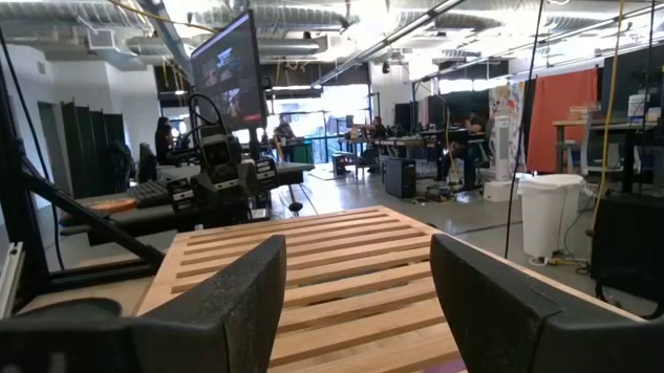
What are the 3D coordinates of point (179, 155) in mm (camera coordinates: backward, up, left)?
(-597, 54, 267)

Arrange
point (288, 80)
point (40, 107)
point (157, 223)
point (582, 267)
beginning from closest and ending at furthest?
point (157, 223)
point (582, 267)
point (40, 107)
point (288, 80)

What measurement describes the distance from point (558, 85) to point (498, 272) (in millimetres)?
5532

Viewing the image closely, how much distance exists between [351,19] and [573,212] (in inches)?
144.58

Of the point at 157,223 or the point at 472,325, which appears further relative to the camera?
the point at 157,223

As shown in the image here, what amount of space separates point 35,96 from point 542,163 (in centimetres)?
682.1

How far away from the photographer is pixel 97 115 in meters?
4.653

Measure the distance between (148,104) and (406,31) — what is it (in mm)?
3929

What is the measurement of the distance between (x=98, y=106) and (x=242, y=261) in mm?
5912

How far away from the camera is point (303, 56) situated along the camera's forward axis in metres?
5.573

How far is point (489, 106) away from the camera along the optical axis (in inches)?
187.73

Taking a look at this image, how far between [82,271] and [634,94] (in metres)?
3.462

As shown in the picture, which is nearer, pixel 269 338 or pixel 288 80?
pixel 269 338

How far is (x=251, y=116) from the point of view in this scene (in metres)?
1.170

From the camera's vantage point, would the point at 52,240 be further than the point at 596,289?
No

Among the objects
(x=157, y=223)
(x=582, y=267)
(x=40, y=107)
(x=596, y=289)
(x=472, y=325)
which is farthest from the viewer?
(x=40, y=107)

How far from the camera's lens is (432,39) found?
220.17 inches

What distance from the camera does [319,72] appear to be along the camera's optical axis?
18.811ft

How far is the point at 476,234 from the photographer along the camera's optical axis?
322.0 centimetres

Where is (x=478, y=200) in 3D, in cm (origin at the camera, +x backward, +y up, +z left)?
(-440.3, -18.2, -189.1)

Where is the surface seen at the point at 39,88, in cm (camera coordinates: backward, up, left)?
(-439.7, 128.0, 381.6)

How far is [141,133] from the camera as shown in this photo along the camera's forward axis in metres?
5.112

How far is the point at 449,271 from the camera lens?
0.092 m
